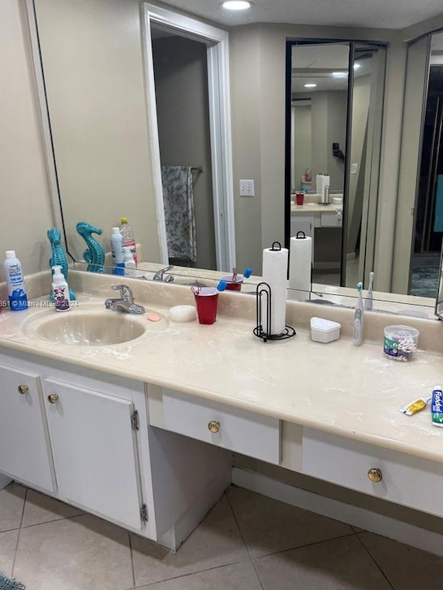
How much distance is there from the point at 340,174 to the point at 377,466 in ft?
2.86

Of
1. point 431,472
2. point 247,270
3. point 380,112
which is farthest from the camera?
point 247,270

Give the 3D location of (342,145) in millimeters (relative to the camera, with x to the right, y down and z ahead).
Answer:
(373, -460, 1486)

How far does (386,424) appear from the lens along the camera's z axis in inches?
43.0

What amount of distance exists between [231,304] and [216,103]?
718 millimetres

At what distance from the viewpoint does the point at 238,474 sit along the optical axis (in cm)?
207

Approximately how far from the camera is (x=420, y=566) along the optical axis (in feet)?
5.43

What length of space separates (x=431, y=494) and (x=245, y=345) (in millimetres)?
685

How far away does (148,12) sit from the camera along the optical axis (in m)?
1.78

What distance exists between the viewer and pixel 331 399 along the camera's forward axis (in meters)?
1.21

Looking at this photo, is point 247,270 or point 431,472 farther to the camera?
point 247,270

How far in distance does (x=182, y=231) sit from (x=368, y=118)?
0.82 metres

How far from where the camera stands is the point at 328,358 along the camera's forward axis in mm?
1439

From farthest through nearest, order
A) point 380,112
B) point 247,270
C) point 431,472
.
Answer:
point 247,270 → point 380,112 → point 431,472

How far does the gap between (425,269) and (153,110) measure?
117 cm

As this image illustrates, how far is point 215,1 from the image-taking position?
161 centimetres

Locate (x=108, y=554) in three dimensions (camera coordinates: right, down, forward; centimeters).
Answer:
(-41, 95, 176)

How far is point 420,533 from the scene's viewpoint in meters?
1.70

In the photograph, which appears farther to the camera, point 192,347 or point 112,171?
point 112,171

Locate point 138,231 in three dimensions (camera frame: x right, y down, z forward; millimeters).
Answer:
(-355, -272, 2080)

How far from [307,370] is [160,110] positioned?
116 centimetres

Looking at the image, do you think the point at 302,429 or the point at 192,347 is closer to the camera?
the point at 302,429

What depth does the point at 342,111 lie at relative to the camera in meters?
1.47
